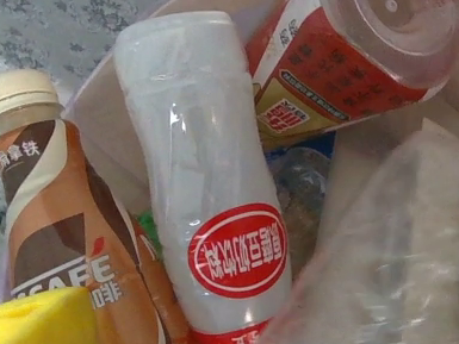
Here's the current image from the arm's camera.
fingertips short of the brown bottle located at (70, 235) after moving the gripper 2 in forward?
1: Yes
2: No
Answer: 1
Imagine someone sliding the white bottle located at (180, 62) over to the brown bottle located at (70, 235). Right or left, in the image?
1: right
2: left
Answer: 2
Down or up in the picture: which way must the white bottle located at (180, 62) go to end up at the brown bottle located at (70, 235)?
1: up
2: down
Answer: 2
